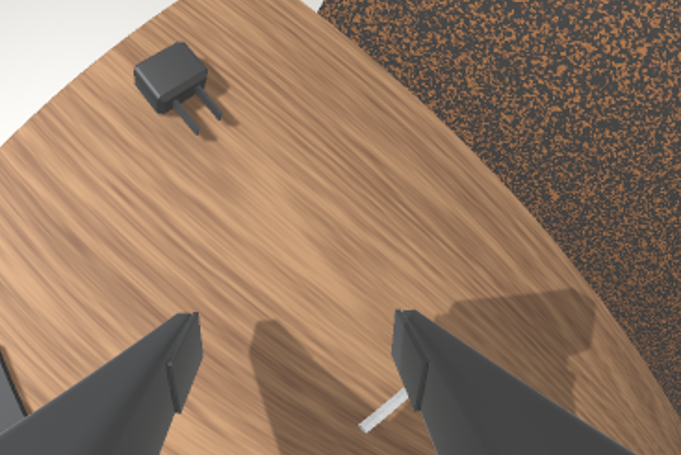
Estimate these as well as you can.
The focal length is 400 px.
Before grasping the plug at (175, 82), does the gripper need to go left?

yes

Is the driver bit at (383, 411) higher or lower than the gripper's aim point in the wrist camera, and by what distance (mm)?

60 mm down

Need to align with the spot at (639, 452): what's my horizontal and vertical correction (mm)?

326 mm right / 216 mm down

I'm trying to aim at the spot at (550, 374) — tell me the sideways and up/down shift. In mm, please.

164 mm right / 85 mm down

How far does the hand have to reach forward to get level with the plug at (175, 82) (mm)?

57 mm

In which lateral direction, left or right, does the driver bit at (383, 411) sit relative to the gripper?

right

